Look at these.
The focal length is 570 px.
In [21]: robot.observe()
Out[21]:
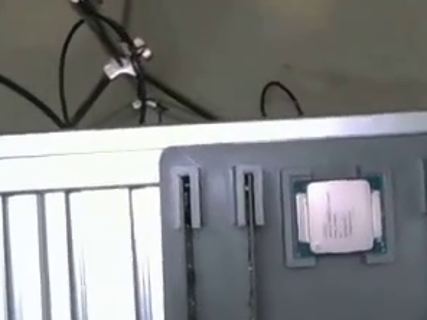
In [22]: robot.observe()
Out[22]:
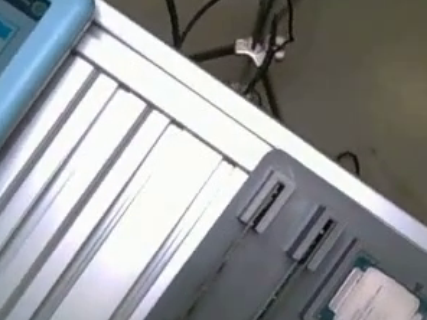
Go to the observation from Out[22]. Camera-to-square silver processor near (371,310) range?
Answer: ~32.6 centimetres.
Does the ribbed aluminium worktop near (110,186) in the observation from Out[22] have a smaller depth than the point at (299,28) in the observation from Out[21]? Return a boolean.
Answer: True
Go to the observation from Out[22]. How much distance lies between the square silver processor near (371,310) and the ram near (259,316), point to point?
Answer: ~6.5 centimetres.
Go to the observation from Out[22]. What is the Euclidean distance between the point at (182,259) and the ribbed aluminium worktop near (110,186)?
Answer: ~6.3 centimetres.
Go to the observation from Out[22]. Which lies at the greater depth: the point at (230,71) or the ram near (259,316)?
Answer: The point at (230,71).
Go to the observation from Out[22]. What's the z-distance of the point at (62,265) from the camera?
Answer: ~34.5 centimetres.
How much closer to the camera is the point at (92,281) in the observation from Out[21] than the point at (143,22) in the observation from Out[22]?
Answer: 85.9 centimetres.
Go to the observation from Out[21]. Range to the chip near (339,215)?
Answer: ~33.1 centimetres.
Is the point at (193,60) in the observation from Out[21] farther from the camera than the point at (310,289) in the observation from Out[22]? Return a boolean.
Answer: True
